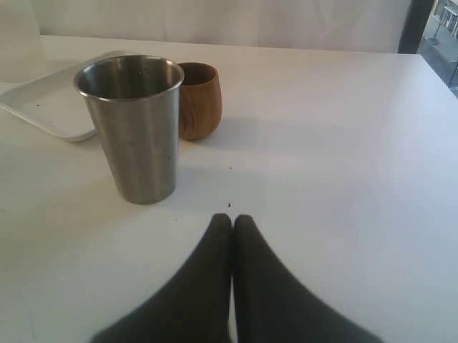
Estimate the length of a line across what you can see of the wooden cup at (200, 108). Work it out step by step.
Actual size: about 8.9 cm
Edges: (200, 62), (201, 138)
Apparent size = sqrt((201 - 200)^2 + (138 - 62)^2) = 76 px
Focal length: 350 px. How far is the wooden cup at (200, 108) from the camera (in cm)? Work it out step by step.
Distance from the camera = focal length * actual size / apparent size = 350 * 8.9 / 76 = 41.0 cm
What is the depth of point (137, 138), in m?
0.283
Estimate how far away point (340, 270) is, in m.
0.285
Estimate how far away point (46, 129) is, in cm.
43.3
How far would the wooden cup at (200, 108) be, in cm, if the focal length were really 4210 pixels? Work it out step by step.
Distance from the camera = focal length * actual size / apparent size = 4210 * 8.9 / 76 = 493.0 cm
